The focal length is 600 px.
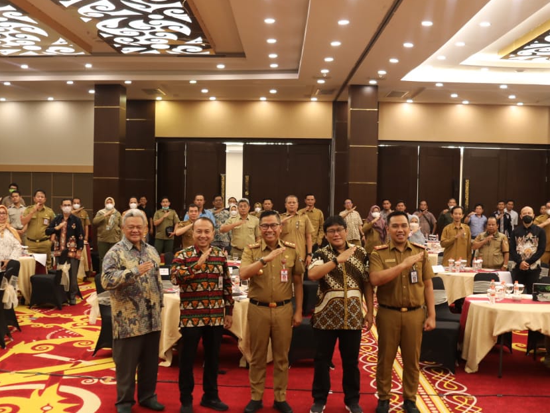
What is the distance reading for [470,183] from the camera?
17542 millimetres

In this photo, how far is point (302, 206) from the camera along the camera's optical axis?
17.5 m

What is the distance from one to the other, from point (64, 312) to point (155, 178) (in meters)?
8.78

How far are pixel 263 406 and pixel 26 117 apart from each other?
15.7 meters

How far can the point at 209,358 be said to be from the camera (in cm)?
484

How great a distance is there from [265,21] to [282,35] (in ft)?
3.31

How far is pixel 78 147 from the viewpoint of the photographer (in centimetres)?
1800

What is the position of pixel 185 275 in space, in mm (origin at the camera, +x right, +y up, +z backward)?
(-711, -550, -4675)

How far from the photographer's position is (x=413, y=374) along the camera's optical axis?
487 cm

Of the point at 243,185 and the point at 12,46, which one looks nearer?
the point at 12,46

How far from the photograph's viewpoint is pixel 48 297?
9034 mm

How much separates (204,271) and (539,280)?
4.17m

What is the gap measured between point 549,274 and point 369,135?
5.18 meters

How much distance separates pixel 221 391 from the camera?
17.7 feet

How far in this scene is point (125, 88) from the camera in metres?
15.1

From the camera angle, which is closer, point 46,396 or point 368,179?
point 46,396

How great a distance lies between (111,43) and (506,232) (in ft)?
29.6

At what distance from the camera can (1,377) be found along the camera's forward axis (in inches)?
221

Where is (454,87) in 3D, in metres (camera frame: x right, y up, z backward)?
(4.29, 2.84, -14.64)

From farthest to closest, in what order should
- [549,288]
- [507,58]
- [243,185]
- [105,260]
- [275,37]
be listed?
[243,185] → [507,58] → [275,37] → [549,288] → [105,260]

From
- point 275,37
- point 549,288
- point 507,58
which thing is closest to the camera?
point 549,288

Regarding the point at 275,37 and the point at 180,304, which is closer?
the point at 180,304

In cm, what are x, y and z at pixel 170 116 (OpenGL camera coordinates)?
(-302, 258, -1706)
